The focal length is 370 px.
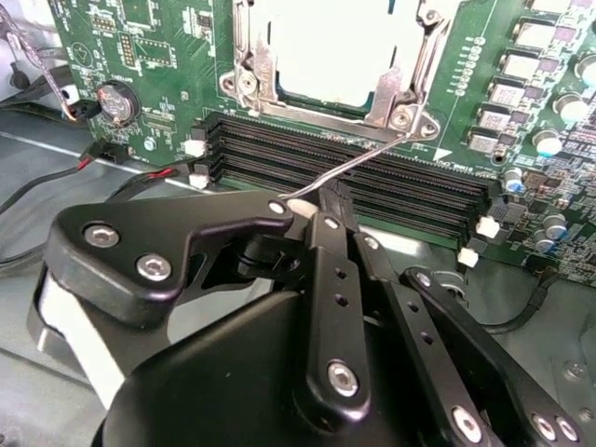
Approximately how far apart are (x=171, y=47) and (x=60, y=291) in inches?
5.54

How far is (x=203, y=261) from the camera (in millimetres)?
97

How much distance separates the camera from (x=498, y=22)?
0.127 metres

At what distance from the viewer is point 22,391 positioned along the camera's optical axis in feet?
0.425

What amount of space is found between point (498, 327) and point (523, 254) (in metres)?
0.047

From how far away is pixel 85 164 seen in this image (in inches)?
8.20

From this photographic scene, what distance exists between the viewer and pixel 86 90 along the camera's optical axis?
0.207 meters

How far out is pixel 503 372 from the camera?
0.088 metres

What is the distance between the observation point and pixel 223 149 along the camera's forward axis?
0.196 metres

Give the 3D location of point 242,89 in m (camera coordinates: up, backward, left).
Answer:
(0.060, -0.168, 0.025)

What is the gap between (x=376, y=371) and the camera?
79 mm

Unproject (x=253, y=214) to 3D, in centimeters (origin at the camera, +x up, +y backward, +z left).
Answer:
(0.2, -10.5, 1.2)

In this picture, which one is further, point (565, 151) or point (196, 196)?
point (565, 151)

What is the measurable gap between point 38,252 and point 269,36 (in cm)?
13.9

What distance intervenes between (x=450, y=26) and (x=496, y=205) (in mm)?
72

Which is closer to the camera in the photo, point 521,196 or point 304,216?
point 304,216

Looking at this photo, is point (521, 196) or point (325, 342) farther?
point (521, 196)
